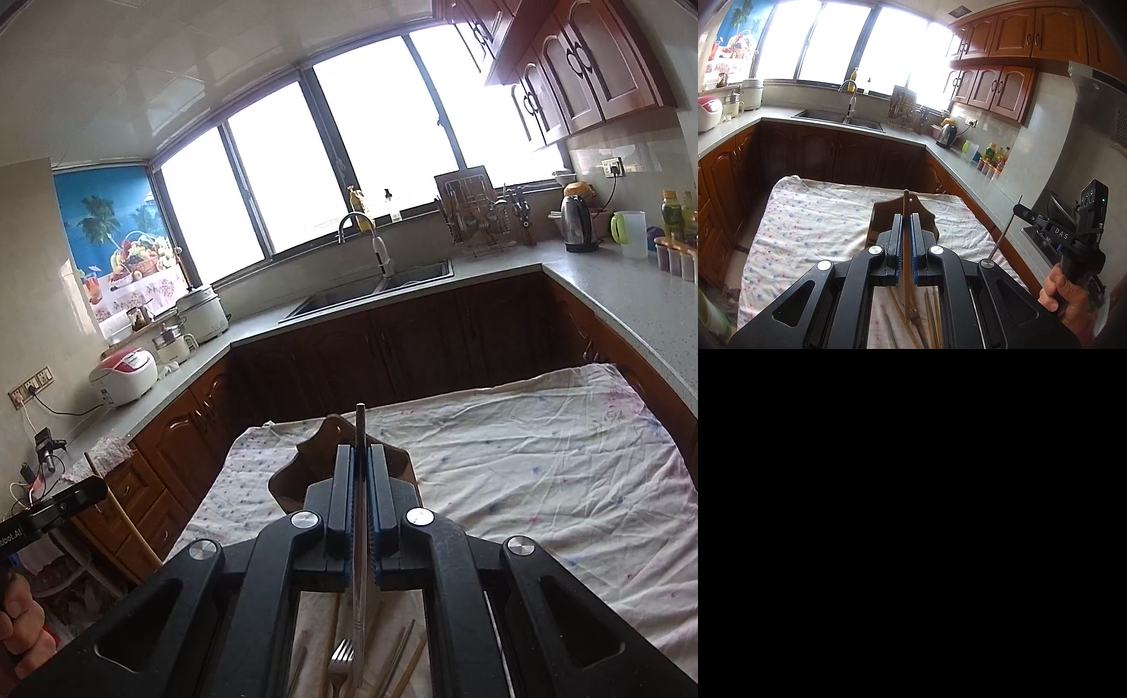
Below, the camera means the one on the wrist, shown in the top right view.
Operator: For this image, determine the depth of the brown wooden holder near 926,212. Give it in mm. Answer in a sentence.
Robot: The brown wooden holder near 926,212 has a depth from the camera of 369 millimeters.
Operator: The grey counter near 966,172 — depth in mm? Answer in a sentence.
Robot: Measured from the camera, the grey counter near 966,172 is 1073 millimeters away.
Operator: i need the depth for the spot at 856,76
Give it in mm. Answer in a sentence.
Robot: Seen from the camera, the spot at 856,76 lies at a depth of 1436 millimeters.
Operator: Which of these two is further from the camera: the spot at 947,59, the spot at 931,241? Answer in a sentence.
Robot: Between the spot at 947,59 and the spot at 931,241, the more distant from the lens is the spot at 947,59.
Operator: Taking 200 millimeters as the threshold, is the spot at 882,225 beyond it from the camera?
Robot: yes
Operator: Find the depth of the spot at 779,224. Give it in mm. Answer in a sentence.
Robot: The depth at the spot at 779,224 is 345 millimeters.
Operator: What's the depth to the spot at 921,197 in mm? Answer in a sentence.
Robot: The spot at 921,197 has a depth from the camera of 686 millimeters.
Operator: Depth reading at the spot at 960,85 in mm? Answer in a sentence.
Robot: The depth at the spot at 960,85 is 1434 millimeters.
